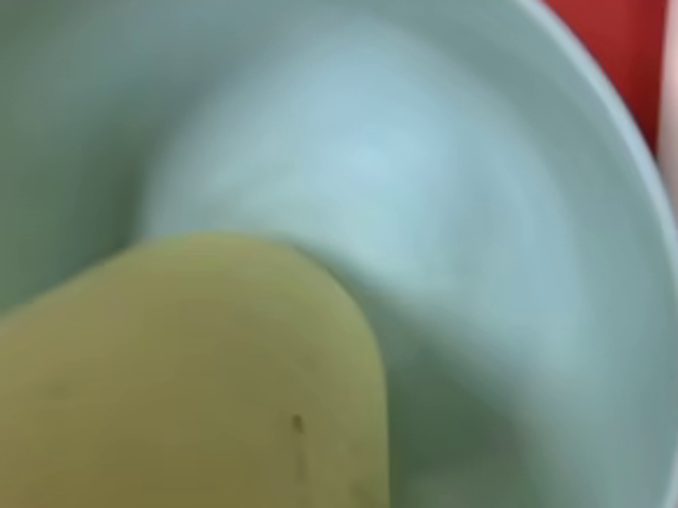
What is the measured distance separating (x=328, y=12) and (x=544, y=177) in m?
0.043

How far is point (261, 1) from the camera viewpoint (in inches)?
4.53

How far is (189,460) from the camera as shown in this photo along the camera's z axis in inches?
2.90

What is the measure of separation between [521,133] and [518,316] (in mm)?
31

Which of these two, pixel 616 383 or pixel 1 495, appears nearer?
pixel 1 495

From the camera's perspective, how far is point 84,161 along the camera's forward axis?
0.131 meters

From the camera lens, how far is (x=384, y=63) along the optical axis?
124 mm

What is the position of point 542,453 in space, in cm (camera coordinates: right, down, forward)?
(3.5, 3.4, 12.6)

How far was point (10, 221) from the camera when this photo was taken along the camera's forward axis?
0.127 meters

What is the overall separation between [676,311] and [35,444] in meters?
0.086

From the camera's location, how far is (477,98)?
0.396ft

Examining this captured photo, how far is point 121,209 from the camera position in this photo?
0.139 meters

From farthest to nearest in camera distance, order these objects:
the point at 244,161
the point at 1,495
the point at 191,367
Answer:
the point at 244,161 > the point at 191,367 > the point at 1,495

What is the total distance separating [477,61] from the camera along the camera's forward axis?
0.384 ft

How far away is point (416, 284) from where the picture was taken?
0.133 m

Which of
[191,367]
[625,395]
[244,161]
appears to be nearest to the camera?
[191,367]

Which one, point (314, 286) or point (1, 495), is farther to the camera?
point (314, 286)

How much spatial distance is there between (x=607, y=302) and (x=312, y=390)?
0.050 m

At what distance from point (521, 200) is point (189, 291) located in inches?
2.17

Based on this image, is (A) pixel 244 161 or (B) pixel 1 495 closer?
(B) pixel 1 495

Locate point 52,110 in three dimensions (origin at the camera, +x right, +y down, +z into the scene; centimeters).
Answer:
(-4.5, -2.3, 12.1)

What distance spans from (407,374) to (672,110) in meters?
0.062

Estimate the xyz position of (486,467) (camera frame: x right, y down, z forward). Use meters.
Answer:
(0.026, 0.038, 0.132)
